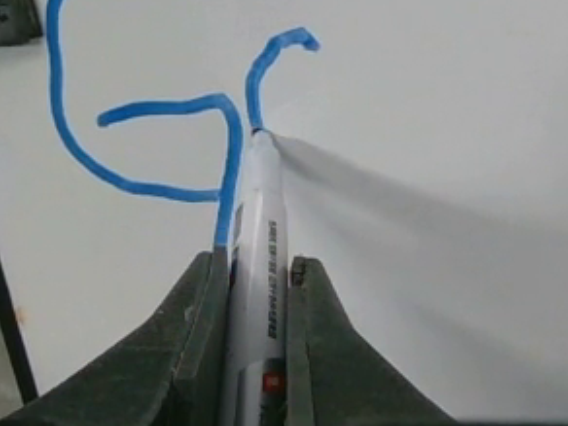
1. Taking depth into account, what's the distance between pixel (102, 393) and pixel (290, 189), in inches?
4.4
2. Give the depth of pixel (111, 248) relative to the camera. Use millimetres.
214
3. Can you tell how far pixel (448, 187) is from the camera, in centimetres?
18.3
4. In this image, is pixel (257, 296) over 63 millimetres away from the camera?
yes
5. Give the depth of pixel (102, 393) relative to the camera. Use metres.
0.086
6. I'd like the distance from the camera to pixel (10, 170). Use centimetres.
21.1
